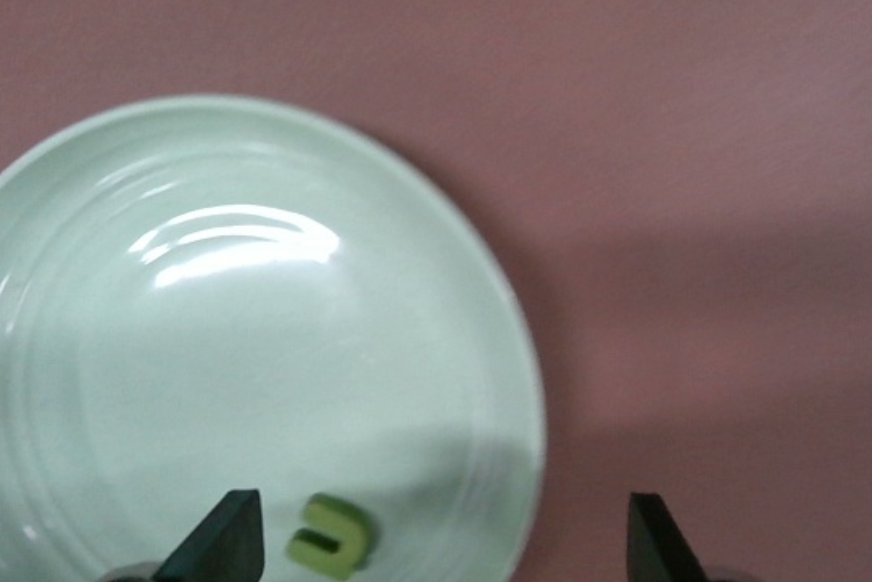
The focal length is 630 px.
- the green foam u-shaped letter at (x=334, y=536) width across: 25 mm
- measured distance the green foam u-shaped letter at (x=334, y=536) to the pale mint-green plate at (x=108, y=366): 97 mm
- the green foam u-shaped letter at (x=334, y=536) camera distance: 208 mm
